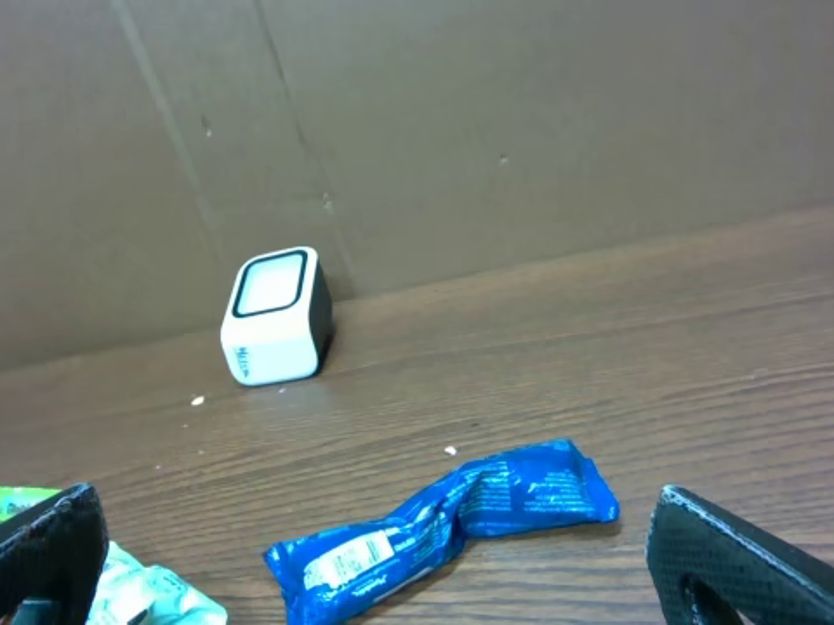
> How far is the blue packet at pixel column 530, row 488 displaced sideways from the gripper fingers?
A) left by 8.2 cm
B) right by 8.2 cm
B
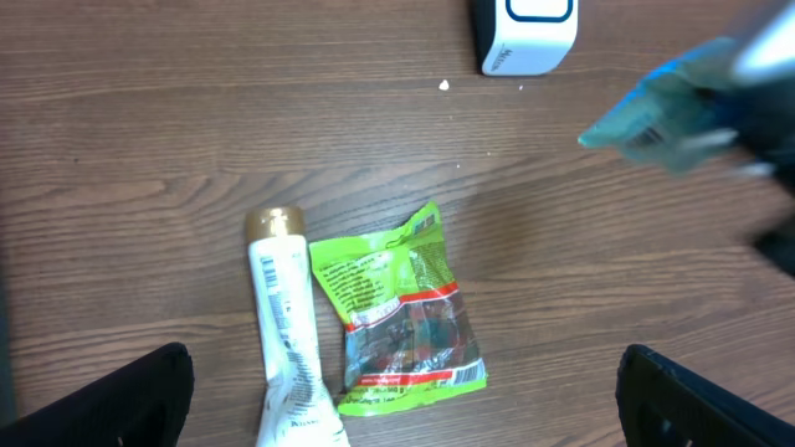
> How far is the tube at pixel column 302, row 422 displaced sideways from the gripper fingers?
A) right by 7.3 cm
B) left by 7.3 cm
B
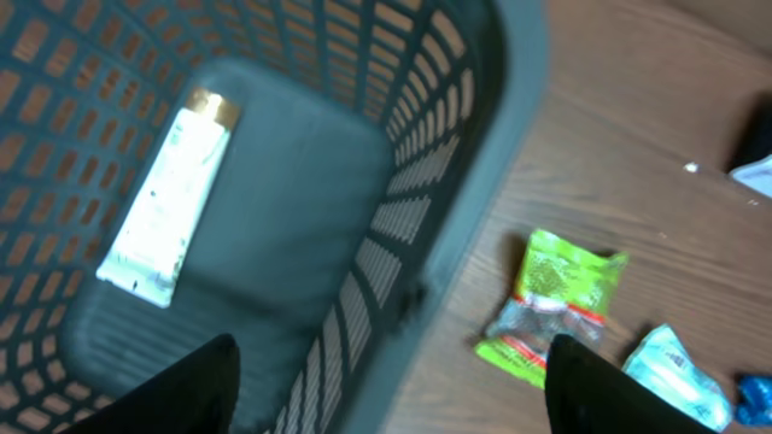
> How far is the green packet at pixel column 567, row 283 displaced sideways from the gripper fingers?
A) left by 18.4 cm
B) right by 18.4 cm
B
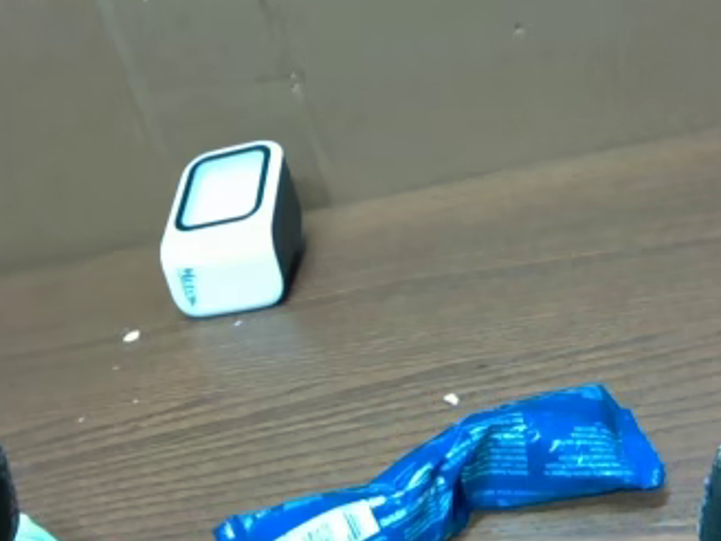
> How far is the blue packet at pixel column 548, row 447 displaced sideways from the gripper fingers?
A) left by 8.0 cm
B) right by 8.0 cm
B
